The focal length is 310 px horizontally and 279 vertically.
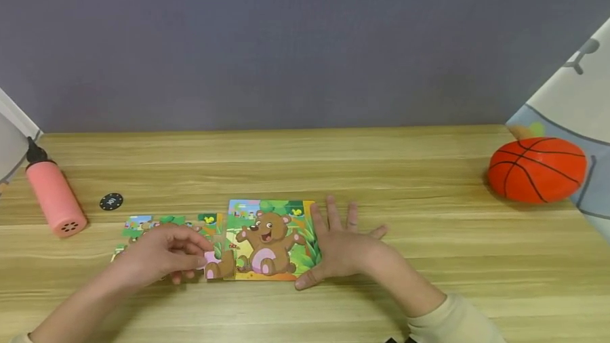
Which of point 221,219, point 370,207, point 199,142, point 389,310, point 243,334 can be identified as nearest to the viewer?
point 243,334

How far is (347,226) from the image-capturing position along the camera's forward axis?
48.3cm

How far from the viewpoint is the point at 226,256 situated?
16.92 inches

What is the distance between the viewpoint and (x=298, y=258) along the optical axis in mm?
464

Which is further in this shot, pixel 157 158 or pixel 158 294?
pixel 157 158

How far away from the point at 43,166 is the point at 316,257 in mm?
493

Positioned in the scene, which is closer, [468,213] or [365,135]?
[468,213]

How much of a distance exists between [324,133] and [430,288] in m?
0.381

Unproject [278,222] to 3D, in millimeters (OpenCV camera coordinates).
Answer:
(-44, 93, 502)

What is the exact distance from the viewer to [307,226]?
1.654 ft

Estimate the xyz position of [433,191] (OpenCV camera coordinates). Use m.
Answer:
(0.226, 0.039, 0.585)

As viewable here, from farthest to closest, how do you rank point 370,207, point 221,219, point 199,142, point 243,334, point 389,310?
point 199,142
point 370,207
point 221,219
point 389,310
point 243,334

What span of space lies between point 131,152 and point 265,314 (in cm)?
41.7

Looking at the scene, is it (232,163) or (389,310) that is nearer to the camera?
(389,310)

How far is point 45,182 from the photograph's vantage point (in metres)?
0.449

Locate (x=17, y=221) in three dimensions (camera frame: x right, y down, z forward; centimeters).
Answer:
(-47.9, 9.3, 45.3)

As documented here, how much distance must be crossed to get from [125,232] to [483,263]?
1.812 ft

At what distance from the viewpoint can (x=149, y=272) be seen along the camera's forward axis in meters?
0.344

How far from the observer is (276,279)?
44.0cm

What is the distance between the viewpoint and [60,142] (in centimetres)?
56.6

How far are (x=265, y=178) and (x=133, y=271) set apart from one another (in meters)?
0.278

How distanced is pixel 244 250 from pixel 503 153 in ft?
1.497

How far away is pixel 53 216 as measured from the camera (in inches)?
16.50
